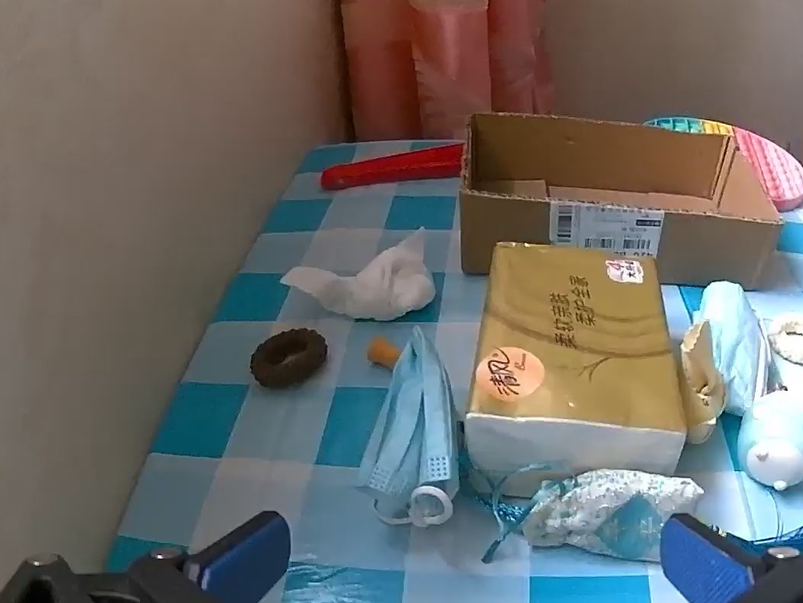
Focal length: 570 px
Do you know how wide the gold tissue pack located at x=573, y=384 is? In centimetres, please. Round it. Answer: About 9 centimetres, judging by the image.
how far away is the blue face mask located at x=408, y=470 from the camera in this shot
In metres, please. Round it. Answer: Approximately 0.24 metres.
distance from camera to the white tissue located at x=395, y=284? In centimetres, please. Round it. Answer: 35 centimetres.
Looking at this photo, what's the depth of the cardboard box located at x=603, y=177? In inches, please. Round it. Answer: Somewhere near 18 inches.
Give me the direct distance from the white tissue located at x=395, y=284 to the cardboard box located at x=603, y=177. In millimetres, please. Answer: I'd say 224 millimetres.
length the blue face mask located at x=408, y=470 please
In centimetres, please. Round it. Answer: Estimated 8 centimetres.
